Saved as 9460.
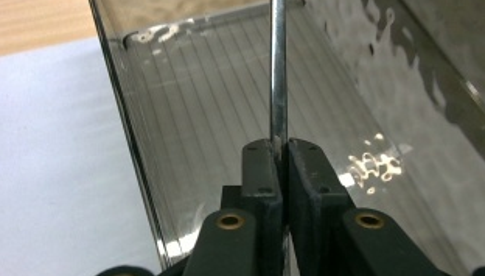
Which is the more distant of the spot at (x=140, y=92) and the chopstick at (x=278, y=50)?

the spot at (x=140, y=92)

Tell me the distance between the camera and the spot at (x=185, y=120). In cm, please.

22.4 centimeters

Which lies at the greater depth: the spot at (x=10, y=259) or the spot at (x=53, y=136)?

the spot at (x=53, y=136)

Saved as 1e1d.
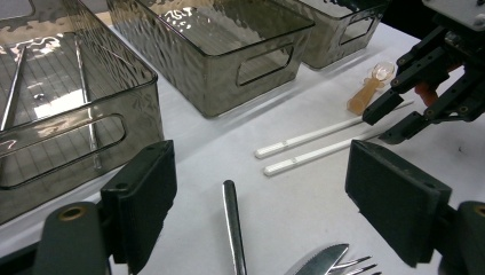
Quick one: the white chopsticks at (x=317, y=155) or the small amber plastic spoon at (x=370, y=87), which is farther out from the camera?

the small amber plastic spoon

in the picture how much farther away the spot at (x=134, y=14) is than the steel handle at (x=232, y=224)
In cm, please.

11.8 centimeters

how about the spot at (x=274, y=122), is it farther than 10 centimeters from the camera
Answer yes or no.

yes

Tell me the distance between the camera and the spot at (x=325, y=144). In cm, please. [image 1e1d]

26.7 centimeters

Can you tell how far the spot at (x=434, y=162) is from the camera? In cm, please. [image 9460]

18.7 centimeters

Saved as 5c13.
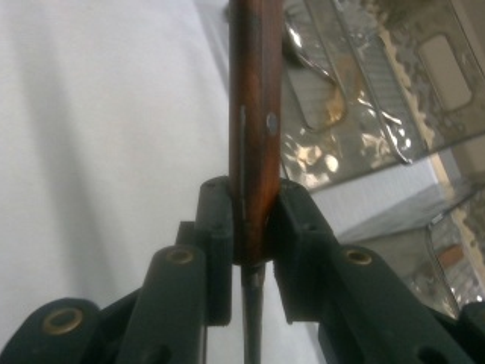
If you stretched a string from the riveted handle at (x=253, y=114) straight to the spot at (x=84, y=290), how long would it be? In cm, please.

10.6 centimeters

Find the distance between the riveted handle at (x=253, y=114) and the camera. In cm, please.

7.9 centimeters

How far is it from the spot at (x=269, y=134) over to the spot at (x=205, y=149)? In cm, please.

11.7 centimeters

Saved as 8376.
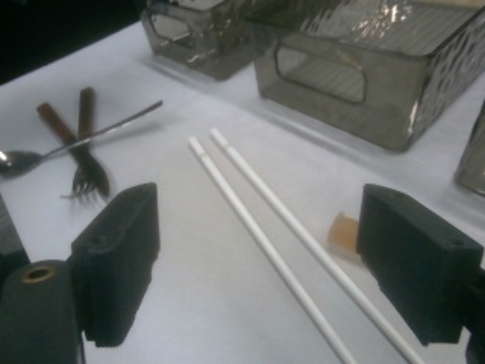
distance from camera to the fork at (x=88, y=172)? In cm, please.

28.5 centimeters

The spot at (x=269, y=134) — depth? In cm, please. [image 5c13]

8.0 centimeters

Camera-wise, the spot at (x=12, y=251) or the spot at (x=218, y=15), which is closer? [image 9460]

the spot at (x=12, y=251)

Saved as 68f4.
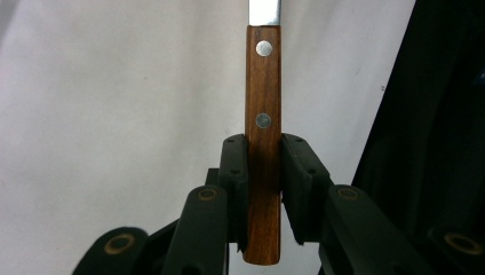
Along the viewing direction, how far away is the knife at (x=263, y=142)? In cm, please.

8.8 centimeters

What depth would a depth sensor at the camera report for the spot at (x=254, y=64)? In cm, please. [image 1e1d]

34.8 centimeters

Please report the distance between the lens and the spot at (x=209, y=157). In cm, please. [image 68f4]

14.9 centimeters

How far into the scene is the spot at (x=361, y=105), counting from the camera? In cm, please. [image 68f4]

16.2 centimeters

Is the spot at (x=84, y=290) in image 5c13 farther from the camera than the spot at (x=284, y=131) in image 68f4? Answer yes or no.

no

